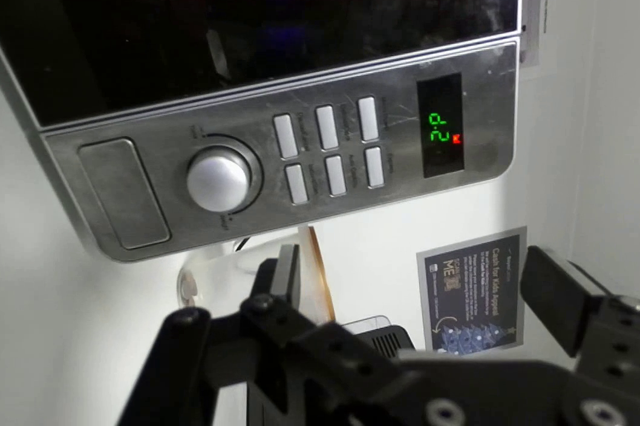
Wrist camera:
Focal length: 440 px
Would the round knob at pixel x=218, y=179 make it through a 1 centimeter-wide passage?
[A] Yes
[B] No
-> [B] No
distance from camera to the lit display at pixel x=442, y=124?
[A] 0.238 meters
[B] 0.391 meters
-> [A] 0.238 meters
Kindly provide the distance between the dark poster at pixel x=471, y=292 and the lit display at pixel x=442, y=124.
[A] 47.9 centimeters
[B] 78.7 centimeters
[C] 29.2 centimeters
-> [B] 78.7 centimeters
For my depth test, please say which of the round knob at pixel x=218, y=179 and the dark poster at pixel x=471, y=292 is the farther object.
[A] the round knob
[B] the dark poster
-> [B] the dark poster
